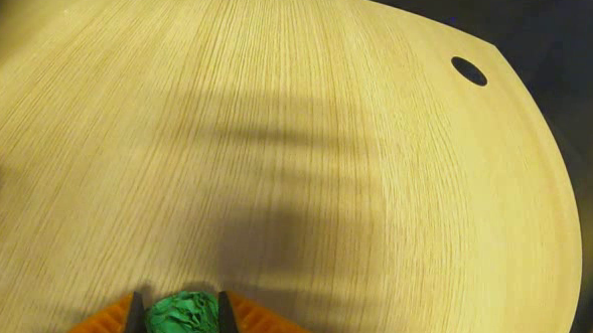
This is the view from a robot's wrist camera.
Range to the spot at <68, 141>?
167 mm.
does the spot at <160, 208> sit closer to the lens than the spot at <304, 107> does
Yes.
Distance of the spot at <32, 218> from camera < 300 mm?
Yes.
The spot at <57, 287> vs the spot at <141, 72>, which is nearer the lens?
The spot at <57, 287>.
